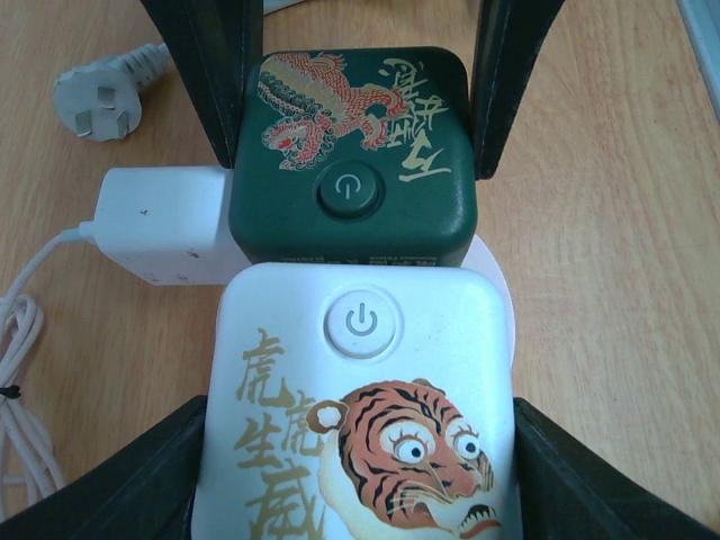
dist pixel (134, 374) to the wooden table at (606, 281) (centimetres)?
19.3 cm
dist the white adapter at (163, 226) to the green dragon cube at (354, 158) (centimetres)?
5.5 cm
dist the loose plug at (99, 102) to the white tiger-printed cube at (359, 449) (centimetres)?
19.5 cm
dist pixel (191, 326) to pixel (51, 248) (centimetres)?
7.1 cm
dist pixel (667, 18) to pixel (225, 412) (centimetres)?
27.6 cm
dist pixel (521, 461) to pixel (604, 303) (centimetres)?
11.4 cm
